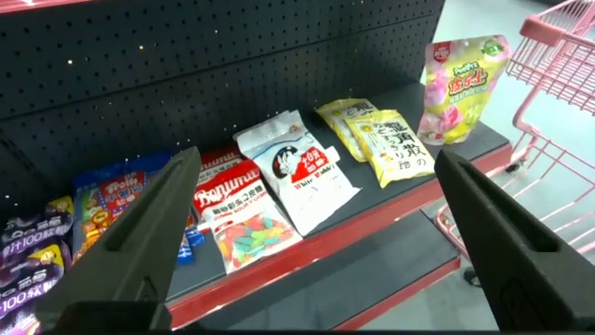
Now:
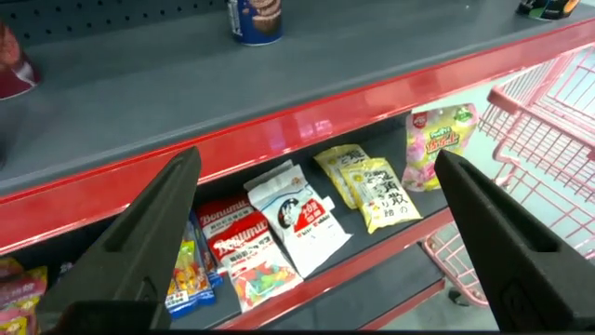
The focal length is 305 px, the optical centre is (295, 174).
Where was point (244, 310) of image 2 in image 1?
[230, 271]
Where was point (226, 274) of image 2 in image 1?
[208, 230]
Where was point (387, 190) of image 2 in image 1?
[401, 141]
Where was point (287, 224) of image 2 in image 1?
[283, 174]
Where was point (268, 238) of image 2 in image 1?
[260, 188]
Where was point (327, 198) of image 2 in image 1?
[331, 148]
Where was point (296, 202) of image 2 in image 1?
[294, 150]
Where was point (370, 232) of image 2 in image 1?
[382, 186]
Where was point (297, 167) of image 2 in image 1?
[296, 113]
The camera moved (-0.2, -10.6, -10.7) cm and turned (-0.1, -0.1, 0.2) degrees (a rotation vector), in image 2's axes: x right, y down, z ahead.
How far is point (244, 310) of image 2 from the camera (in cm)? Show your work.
In image 1: (230, 271)
Lens distortion: small
Without the rotation = (230, 271) rotated by (0.1, 0.1, -0.2) degrees = (231, 271)
Parallax in y = 271 - 310 = -39 px
Pixels from centre = 271 - 174 = 97 px
Depth = (focal length * move down - pixels from centre * move ahead) / parallax = (305 * (-10.6) - 97 * (-10.7)) / (-39) = (-3233 - (-1037.9)) / (-39) = -2195.1 / (-39) = 56.3 cm
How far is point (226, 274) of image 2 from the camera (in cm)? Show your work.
In image 1: (208, 230)
Lens distortion: small
Without the rotation = (208, 230) rotated by (0.1, 0.1, -0.2) degrees = (209, 230)
Parallax in y = 230 - 274 = -44 px
Pixels from centre = 230 - 174 = 56 px
Depth = (focal length * move down - pixels from centre * move ahead) / parallax = (305 * (-10.6) - 56 * (-10.7)) / (-44) = (-3233 - (-599.2)) / (-44) = -2633.8 / (-44) = 59.9 cm
